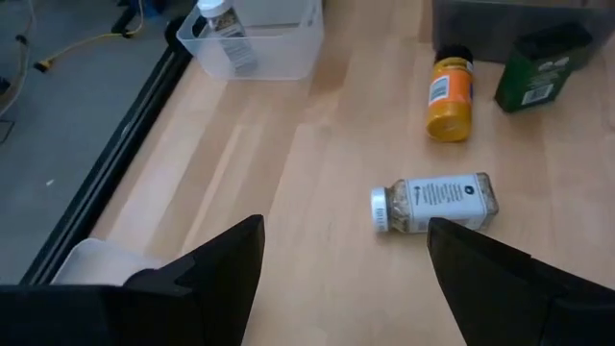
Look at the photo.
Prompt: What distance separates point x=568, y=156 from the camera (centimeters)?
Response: 32.0 cm

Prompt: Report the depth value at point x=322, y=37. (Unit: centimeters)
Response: 50.6 cm

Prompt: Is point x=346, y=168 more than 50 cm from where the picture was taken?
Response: no

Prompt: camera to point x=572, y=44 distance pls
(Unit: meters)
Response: 0.293 m

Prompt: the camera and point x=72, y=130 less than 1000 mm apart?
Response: no

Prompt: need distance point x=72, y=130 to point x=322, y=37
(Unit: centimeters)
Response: 242.3 cm

